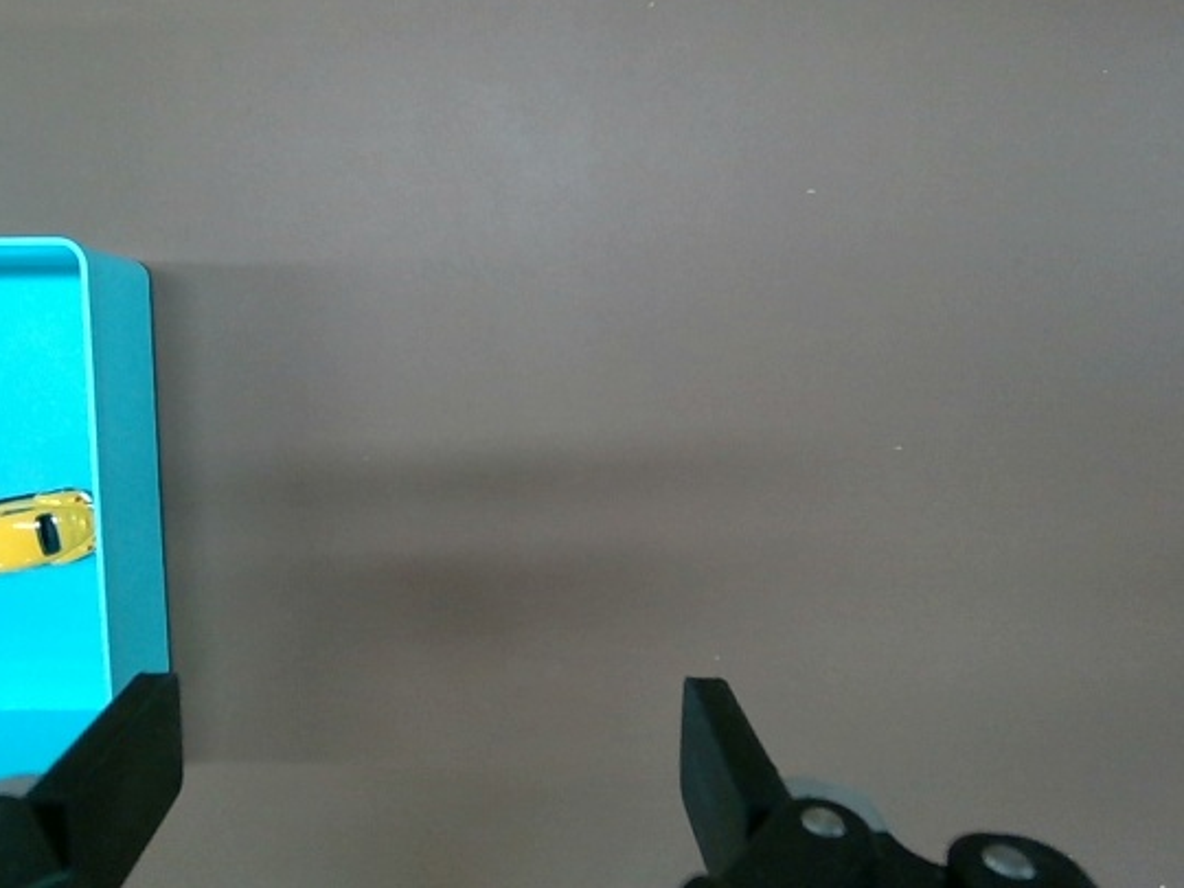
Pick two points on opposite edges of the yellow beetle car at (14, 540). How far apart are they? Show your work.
Actual span ≈ 4.4 cm
Opposite edges: (8, 501), (20, 570)
Span in the image = √((20 - 8)² + (570 - 501)²) = 70 px
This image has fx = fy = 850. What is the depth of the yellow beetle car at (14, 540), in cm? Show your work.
Depth = focal length · actual span / span in the image = 850 · 4.4 / 70 = 53.4 cm
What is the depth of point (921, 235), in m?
0.523
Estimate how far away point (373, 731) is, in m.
0.567
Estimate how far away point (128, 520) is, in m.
0.481
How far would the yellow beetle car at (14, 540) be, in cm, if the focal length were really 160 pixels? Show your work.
Depth = focal length · actual span / span in the image = 160 · 4.4 / 70 = 10.1 cm
